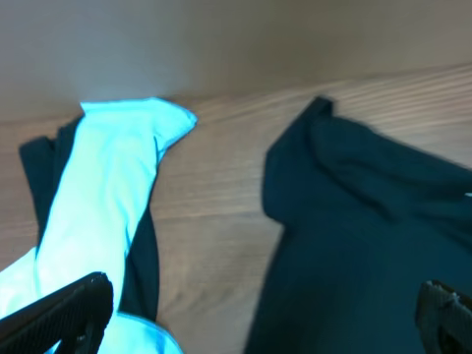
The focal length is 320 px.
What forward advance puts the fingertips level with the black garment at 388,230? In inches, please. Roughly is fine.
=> 9 inches.
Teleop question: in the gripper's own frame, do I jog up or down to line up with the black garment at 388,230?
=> Down.
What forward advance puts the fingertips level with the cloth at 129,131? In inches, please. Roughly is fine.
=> 13 inches.
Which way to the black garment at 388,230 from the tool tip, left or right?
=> Right.
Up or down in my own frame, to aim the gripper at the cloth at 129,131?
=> Down.
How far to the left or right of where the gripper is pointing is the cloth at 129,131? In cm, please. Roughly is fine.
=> Left 18 centimetres.
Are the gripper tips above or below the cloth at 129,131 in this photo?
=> Below.
